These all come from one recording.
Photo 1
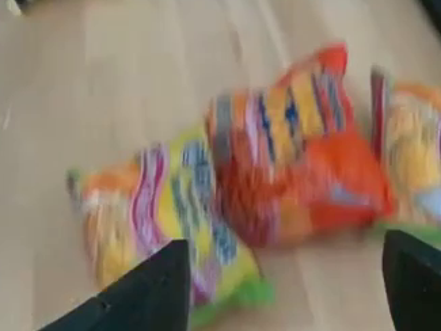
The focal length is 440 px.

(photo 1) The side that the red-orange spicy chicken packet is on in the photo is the right.
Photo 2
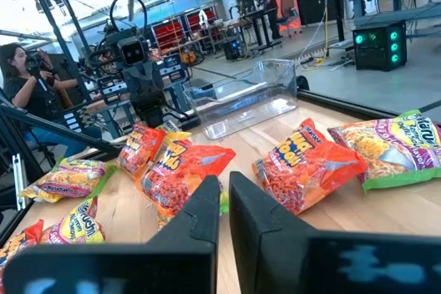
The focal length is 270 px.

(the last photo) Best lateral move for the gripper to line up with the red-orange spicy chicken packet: right.
